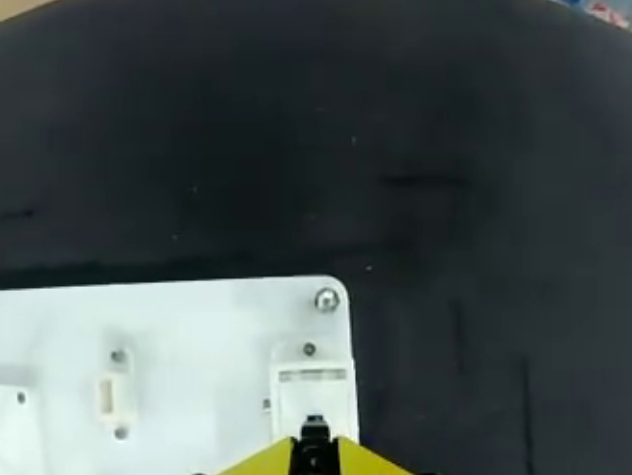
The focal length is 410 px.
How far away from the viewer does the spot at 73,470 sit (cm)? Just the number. 13.0
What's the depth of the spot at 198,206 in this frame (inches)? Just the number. 6.9
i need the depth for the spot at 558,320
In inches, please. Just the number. 6.5
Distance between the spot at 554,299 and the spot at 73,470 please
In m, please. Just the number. 0.233
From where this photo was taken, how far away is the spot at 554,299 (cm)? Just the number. 16.9
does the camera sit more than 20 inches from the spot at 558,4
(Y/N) N
